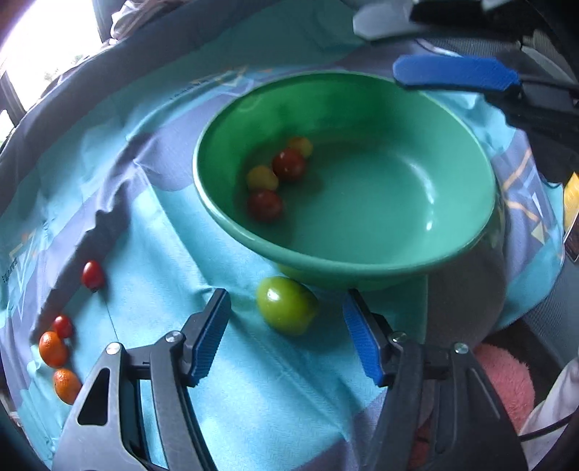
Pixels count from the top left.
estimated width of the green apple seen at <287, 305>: 3.9 cm
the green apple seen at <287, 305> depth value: 12.3 cm
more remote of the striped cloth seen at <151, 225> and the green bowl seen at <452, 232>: the striped cloth
